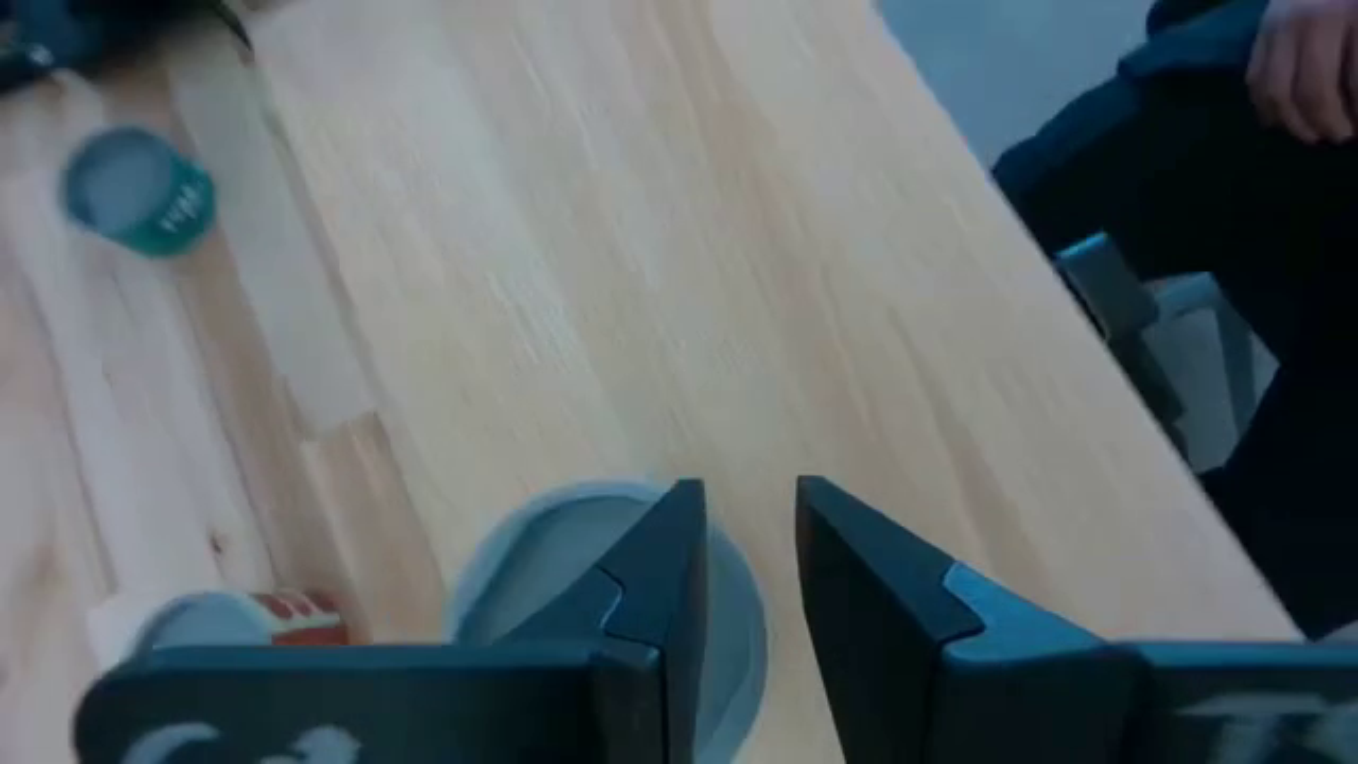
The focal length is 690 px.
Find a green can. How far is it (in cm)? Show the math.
Pixel: (138, 194)
Opposite edges: (116, 240), (164, 143)
Span in the image = √((164 − 116)² + (240 − 143)²) = 108 px
Actual span ≈ 5.9 cm
Distance from the camera = focal length × actual span / span in the image = 690 × 5.9 / 108 = 37.7 cm
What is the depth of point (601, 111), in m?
0.23
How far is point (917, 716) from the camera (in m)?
0.06
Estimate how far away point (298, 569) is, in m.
0.35
